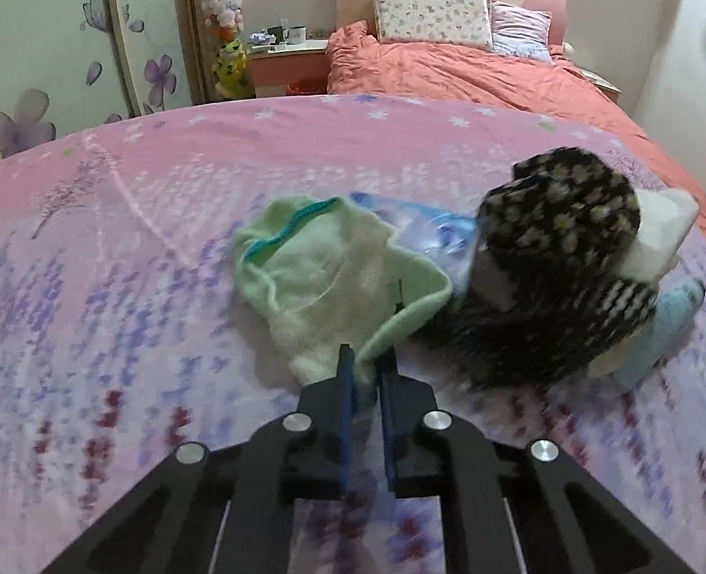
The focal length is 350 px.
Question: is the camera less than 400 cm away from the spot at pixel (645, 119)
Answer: Yes

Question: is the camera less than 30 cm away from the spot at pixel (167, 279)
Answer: Yes

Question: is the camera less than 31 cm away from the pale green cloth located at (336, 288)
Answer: Yes

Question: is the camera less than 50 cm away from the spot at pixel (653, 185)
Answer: Yes

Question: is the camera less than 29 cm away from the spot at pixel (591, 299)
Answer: Yes

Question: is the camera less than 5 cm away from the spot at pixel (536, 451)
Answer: No

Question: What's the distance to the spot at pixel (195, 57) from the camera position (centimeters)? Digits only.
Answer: 165.9

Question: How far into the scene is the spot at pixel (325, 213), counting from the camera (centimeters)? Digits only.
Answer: 15.7

